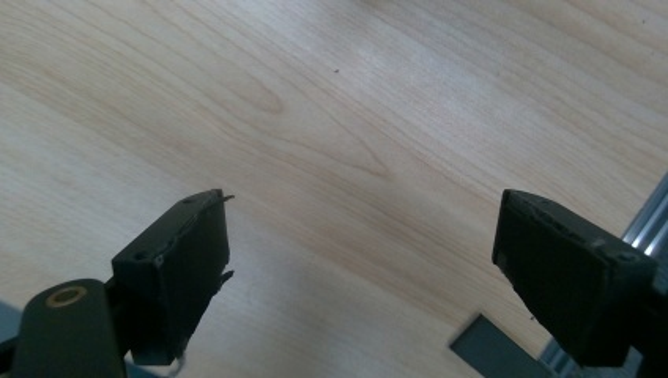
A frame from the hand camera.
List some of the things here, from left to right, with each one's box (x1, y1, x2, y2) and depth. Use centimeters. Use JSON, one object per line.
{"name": "black plastic part", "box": [11, 279, 126, 378], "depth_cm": 6.3}
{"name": "black plastic part", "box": [451, 315, 556, 378], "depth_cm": 15.2}
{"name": "black plastic part", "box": [493, 191, 657, 365], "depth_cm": 7.8}

